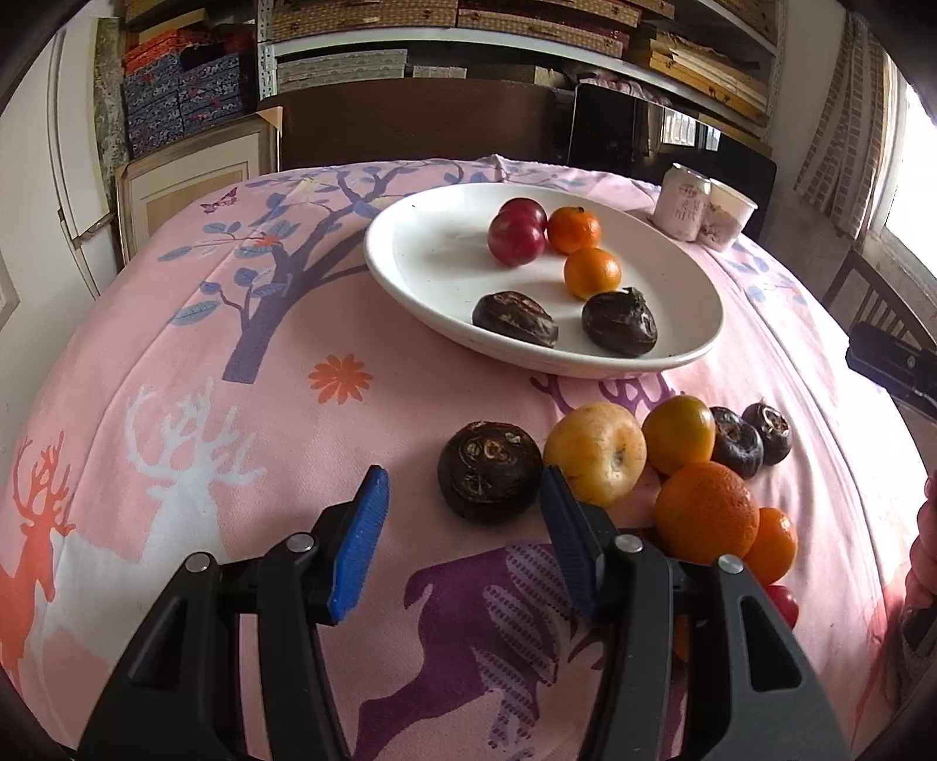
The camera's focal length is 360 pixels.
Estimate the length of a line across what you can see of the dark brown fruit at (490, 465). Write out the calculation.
Actual size ≈ 4.0 cm
Edge pixels: (476, 523), (501, 422)
Size in pixels = √((501 − 476)² + (523 − 422)²) = 104 px
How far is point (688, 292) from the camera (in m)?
0.232
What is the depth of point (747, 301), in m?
0.281
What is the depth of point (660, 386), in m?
0.187
